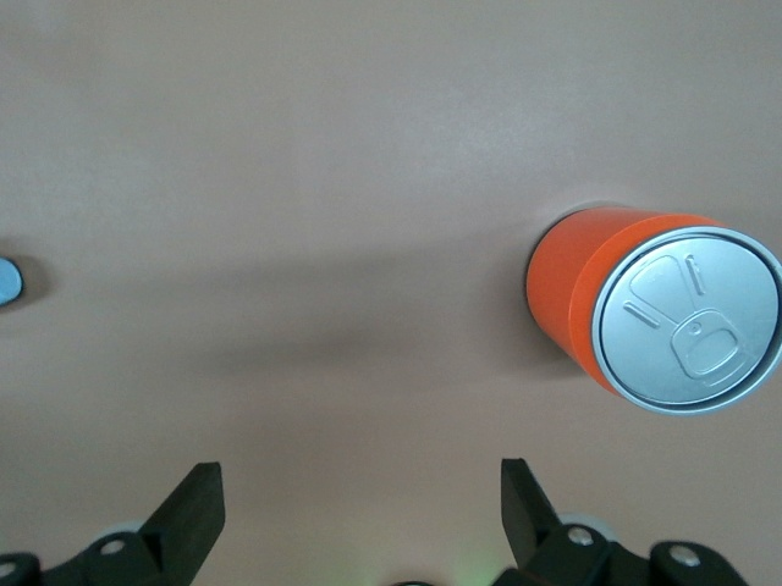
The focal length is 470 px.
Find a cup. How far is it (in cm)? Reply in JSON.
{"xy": [6, 282], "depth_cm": 58.7}
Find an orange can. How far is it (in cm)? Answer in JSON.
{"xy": [655, 319], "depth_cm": 39.7}
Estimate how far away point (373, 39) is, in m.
0.545
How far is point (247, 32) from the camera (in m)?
0.548
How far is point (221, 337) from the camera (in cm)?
63.1
